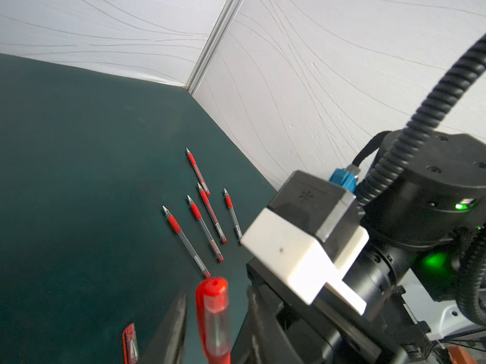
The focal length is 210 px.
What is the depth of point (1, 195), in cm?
24.5
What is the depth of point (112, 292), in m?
0.246
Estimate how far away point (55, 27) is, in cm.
42.5
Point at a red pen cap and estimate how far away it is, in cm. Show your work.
Position in the image: (212, 289)
Opposite edges: (211, 278), (215, 357)
Apparent size = sqrt((215 - 211)**2 + (357 - 278)**2) = 79 px
Physical size ~ 3.3 cm
Depth = focal length * physical size / apparent size = 210 * 3.3 / 79 = 8.8 cm
